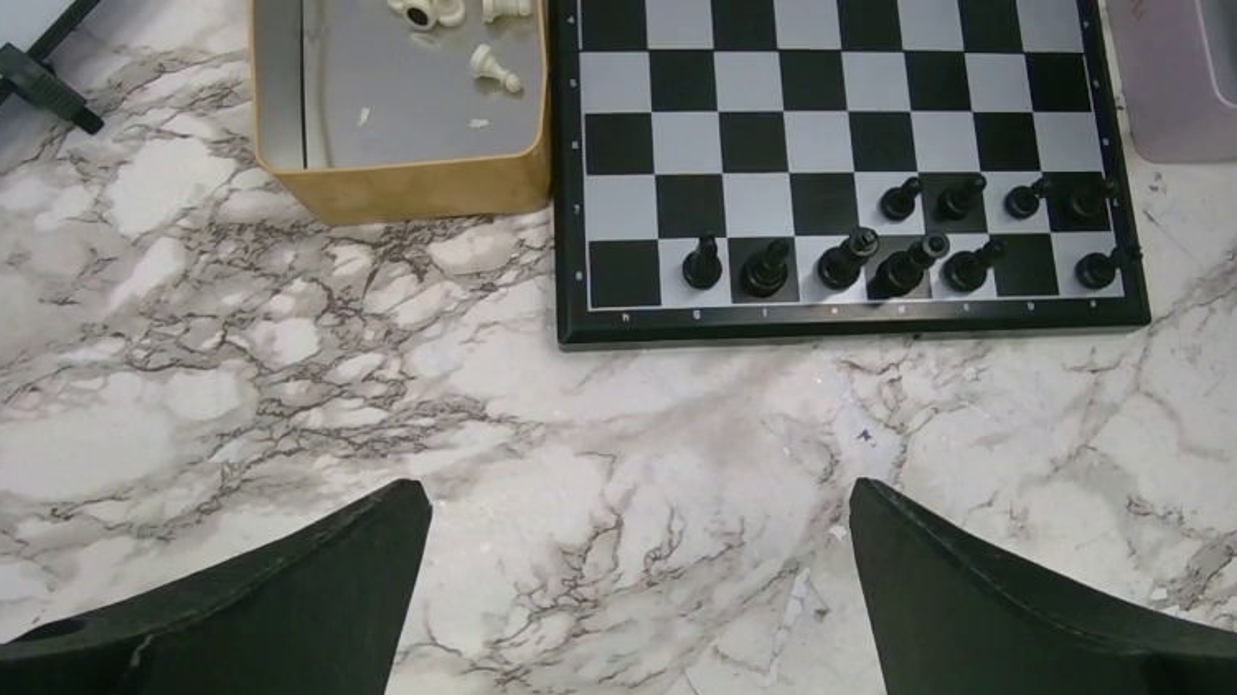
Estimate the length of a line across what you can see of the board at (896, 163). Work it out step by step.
True span ~ 27.9 cm
Edge pixels: (554, 174), (1122, 156)
Span in the image = sqrt((1122 - 554)**2 + (174 - 156)**2) = 568 px
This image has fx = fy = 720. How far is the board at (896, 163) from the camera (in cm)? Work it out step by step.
Distance = focal length * true span / span in the image = 720 * 27.9 / 568 = 35.4 cm
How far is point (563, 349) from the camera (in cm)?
33.0
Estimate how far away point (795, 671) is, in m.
0.316
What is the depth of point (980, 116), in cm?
34.8
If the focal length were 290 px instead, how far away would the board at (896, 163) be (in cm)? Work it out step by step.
Distance = focal length * true span / span in the image = 290 * 27.9 / 568 = 14.2 cm
